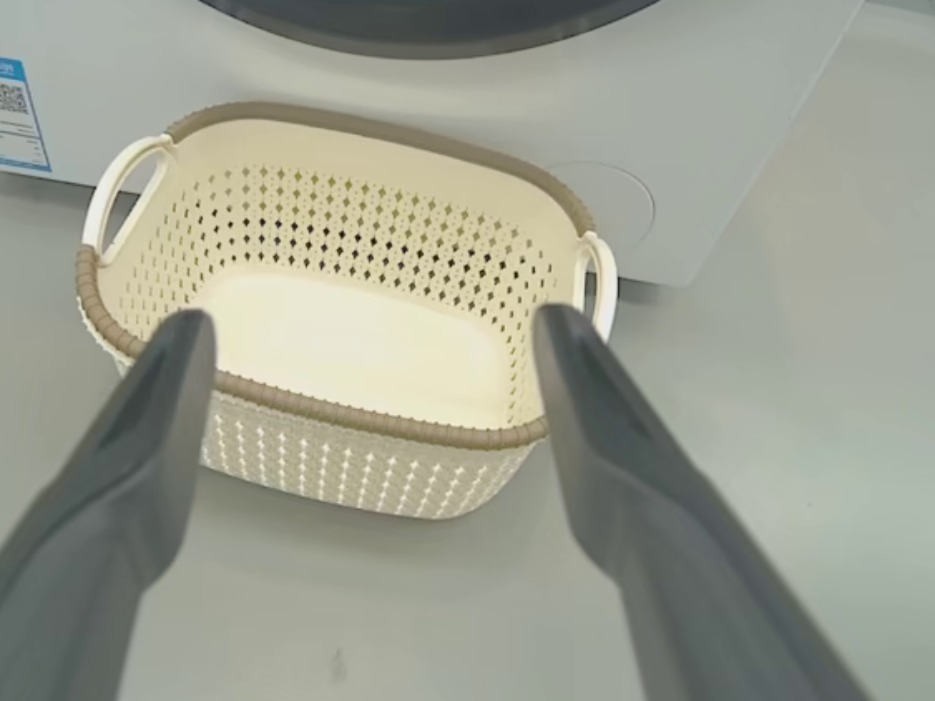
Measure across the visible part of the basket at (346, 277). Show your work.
Actual size ≈ 24.4 cm
Edges: (295, 492), (383, 125)
Size in the image = √((383 - 295)² + (492 - 125)²) = 377 px
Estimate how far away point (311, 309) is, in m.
0.619
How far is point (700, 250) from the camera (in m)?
0.608
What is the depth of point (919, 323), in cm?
70.0
